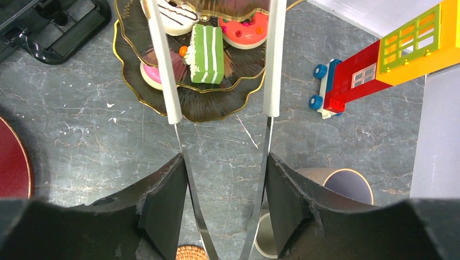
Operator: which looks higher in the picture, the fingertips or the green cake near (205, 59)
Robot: The green cake near (205, 59).
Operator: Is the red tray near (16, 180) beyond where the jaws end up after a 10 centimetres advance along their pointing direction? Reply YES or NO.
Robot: NO.
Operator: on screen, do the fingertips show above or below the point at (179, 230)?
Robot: Above.
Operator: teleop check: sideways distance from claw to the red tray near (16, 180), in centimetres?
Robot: Left by 29.4 centimetres.
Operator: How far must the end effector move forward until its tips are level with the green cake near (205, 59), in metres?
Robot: 0.145 metres.
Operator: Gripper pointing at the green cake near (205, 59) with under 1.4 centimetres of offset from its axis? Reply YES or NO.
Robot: NO.
